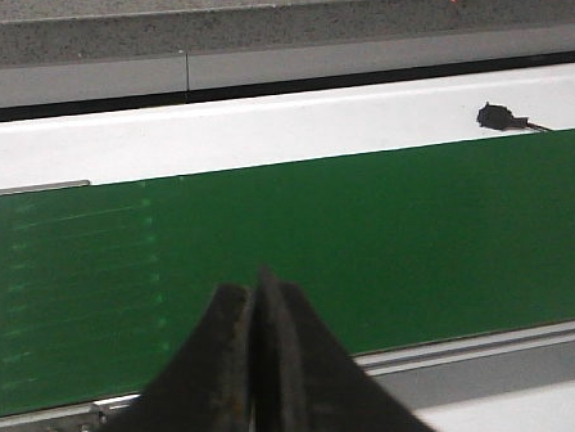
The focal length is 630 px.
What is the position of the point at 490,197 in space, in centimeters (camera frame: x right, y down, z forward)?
(13.0, -1.2, 41.2)

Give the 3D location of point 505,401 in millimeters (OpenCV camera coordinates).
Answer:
(129, 109, 391)

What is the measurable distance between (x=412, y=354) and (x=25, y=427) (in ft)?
0.632

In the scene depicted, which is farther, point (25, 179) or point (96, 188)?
point (25, 179)

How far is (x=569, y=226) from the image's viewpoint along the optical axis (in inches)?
15.62

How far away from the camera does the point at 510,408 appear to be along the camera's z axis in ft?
1.273

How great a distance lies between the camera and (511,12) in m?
0.585

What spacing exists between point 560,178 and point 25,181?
39.3 cm

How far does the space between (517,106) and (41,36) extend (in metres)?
0.429

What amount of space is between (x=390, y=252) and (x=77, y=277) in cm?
18.0

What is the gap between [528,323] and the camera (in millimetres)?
349

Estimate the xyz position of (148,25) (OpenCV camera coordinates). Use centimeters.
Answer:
(-11.5, -15.7, 50.6)

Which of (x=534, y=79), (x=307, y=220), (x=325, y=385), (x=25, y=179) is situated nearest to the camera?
(x=325, y=385)

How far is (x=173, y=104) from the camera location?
1.891ft

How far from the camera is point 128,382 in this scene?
1.009 feet

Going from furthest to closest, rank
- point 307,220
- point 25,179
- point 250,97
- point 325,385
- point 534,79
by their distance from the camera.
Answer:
point 534,79 > point 250,97 > point 25,179 > point 307,220 > point 325,385

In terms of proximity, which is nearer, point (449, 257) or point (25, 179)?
point (449, 257)

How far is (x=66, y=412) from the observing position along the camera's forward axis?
11.62 inches

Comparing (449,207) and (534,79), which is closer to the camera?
(449,207)

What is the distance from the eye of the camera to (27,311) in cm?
33.1

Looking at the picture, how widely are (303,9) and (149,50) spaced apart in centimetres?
13.6

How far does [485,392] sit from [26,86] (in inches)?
16.89

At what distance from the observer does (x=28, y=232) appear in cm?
36.8
